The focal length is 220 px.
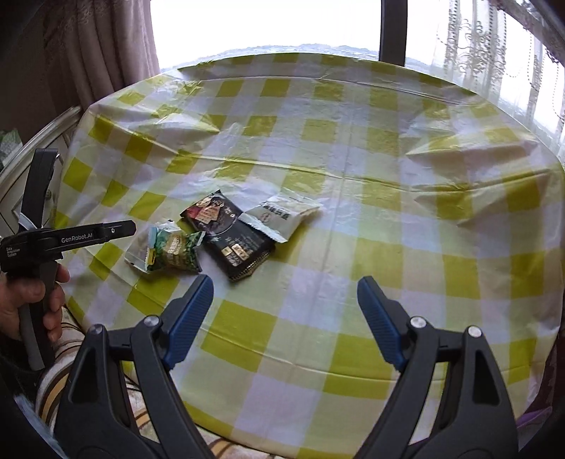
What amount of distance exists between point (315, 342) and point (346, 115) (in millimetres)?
361

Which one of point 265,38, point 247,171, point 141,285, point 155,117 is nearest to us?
point 141,285

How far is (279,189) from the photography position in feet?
0.974

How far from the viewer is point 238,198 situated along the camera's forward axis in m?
0.290

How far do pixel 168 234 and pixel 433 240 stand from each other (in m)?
0.316

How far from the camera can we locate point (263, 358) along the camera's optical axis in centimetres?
15.4

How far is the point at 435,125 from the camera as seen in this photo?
0.300 m

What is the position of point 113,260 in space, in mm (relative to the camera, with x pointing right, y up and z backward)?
(-235, -56, -224)

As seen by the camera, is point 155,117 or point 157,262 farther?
point 155,117

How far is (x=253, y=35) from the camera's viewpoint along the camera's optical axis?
492 mm

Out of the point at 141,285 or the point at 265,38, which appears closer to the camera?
the point at 141,285

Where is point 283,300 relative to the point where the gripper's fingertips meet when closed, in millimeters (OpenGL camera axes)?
(-4, -38, -62)

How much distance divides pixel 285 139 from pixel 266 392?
35.3cm

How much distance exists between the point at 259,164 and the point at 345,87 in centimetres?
24.7

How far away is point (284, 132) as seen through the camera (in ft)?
1.190

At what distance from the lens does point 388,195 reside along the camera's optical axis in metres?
0.275

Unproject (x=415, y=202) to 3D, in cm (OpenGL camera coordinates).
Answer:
(18.0, 2.4, -26.4)

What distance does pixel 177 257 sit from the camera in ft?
0.672

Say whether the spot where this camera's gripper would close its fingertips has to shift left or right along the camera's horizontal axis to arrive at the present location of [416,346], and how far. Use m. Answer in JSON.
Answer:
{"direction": "right", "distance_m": 0.045}

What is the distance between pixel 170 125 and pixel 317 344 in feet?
1.462

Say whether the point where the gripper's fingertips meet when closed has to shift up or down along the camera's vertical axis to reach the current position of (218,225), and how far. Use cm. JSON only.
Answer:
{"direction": "up", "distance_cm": 3.0}

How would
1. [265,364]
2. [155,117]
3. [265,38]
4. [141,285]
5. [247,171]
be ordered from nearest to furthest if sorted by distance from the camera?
1. [265,364]
2. [141,285]
3. [247,171]
4. [155,117]
5. [265,38]

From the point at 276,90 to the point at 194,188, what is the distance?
26.9cm

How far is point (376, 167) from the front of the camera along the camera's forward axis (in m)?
0.306

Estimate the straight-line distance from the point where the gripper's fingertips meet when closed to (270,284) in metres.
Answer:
0.081

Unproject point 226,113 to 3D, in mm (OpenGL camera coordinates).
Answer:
(-126, 226, -410)

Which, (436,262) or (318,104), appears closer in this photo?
(436,262)
